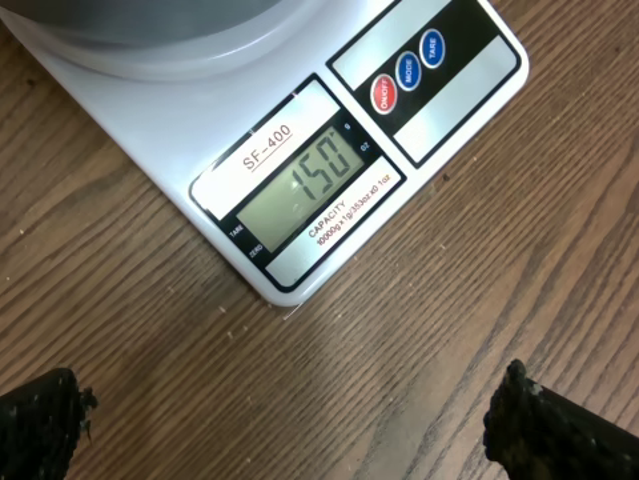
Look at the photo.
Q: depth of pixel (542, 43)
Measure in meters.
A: 0.206 meters.
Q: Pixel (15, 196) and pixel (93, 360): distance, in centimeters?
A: 7.4 centimeters.
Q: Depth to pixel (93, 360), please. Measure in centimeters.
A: 16.7 centimeters.
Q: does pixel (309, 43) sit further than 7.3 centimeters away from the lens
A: Yep.
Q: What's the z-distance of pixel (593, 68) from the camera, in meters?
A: 0.209 meters.
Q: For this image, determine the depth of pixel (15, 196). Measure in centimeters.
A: 16.8 centimeters.
